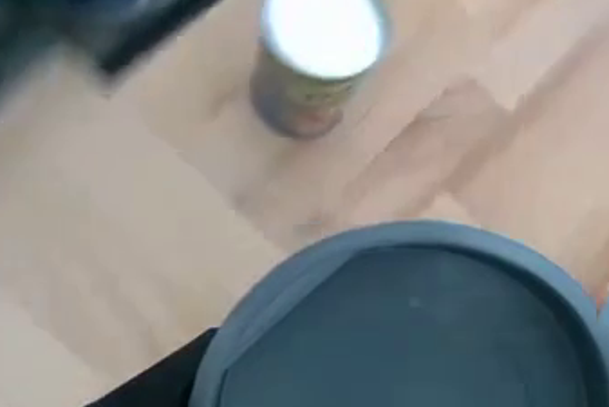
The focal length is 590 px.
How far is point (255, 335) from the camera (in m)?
0.087
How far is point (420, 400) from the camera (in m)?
0.090
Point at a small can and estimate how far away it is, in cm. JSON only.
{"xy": [324, 40], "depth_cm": 30.3}
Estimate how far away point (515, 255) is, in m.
0.088
